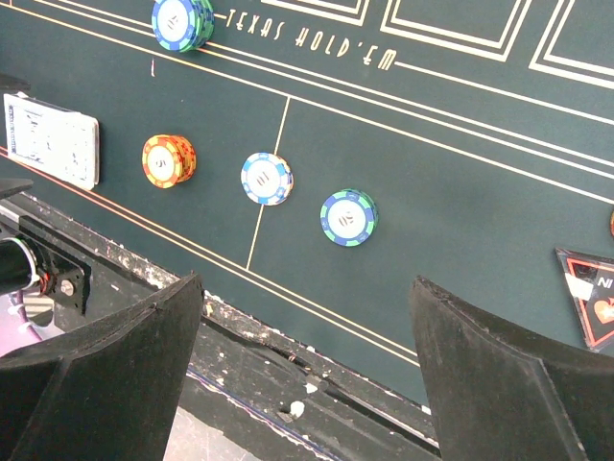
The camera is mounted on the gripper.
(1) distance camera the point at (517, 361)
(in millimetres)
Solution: Roughly 71 mm.
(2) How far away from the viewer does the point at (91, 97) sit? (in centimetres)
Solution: I'd say 35.6 cm.
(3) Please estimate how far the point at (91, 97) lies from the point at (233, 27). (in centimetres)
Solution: 17.0 cm or so.
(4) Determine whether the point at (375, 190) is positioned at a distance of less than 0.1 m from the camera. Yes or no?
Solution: no
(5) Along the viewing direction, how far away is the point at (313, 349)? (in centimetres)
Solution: Roughly 32.7 cm from the viewpoint.
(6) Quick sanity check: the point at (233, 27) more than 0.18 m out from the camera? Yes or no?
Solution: yes
